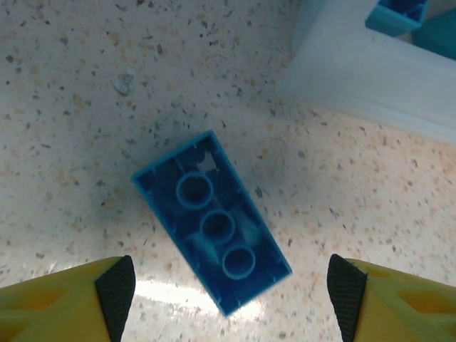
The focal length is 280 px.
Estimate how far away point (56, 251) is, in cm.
11.1
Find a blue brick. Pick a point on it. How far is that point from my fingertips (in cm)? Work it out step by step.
Where the fingertips would meet: at (231, 272), depth ≈ 9.3 cm
Blue brick: at (192, 188), depth ≈ 10.0 cm
Ahead = object depth − fingertip depth = 10.0 − 9.3 = 0.7 cm
Right of the fingertips ≈ -1.4 cm
Down from the fingertips ≈ -2.8 cm
Straight-line distance = √(ahead² + right² + down²) = √(0.7² + (-1.4)² + (-2.8)²) = 3.2 cm
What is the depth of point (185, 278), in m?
0.123
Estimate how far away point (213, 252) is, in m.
0.102
